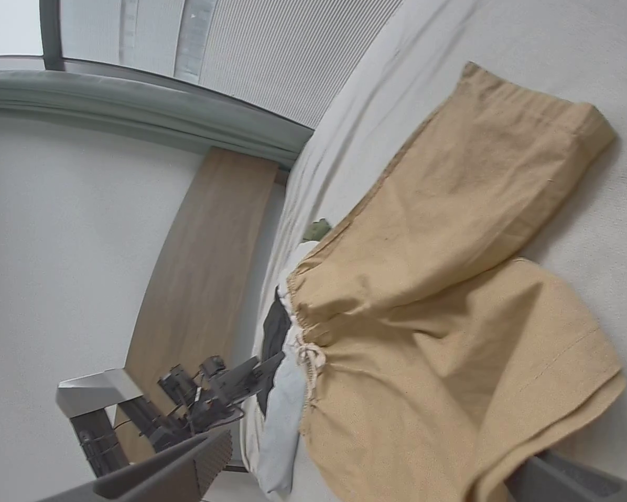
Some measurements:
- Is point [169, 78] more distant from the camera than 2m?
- no
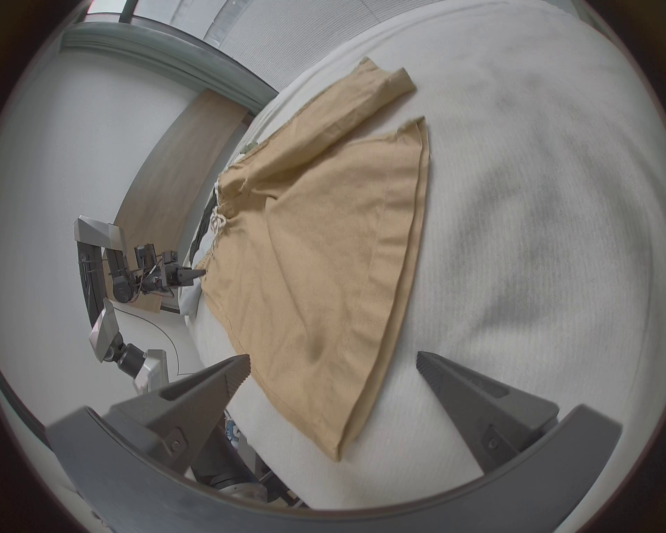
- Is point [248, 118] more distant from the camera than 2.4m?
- no
